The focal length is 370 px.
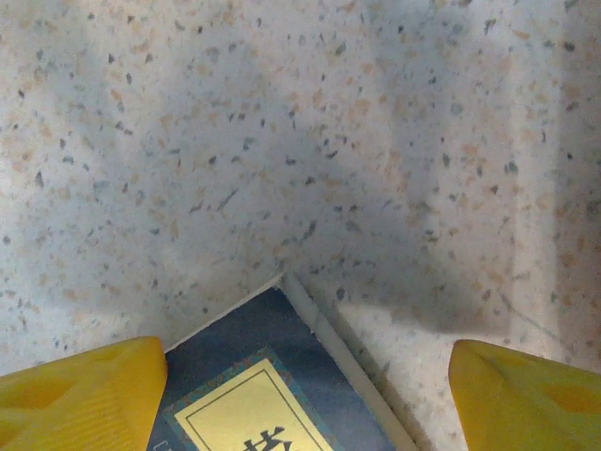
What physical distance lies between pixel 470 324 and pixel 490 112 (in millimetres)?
56

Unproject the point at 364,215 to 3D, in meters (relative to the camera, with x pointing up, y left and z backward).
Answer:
(0.002, -0.017, -0.097)

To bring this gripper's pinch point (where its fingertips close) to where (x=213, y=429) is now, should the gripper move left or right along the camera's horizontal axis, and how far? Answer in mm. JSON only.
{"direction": "left", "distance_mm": 24}

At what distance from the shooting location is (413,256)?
98mm

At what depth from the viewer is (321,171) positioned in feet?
0.32

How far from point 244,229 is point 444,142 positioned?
5.7cm

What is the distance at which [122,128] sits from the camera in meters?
0.10

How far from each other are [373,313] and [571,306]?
0.05 m

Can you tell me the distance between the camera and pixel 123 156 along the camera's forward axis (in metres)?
0.10

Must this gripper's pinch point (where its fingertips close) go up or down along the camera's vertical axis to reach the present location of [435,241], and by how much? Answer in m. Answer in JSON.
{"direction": "up", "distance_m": 0.030}

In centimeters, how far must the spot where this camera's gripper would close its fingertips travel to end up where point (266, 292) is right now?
2.0

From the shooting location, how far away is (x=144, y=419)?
8.4cm

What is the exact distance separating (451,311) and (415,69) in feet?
0.21

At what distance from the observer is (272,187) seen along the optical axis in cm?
9.7

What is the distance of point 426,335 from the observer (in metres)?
0.10

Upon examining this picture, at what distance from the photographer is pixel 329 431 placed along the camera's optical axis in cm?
9.5

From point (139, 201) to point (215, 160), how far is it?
24 millimetres

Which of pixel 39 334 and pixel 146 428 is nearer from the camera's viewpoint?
pixel 146 428

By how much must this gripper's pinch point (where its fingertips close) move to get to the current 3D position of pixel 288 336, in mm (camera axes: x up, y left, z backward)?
(5, 4, -1)

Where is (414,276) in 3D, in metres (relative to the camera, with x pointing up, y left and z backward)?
(-0.014, -0.031, -0.099)

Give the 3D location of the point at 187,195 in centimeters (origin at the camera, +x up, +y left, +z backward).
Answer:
(0.8, 3.1, -9.9)

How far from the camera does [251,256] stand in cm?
10.1

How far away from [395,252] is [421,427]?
0.173 feet
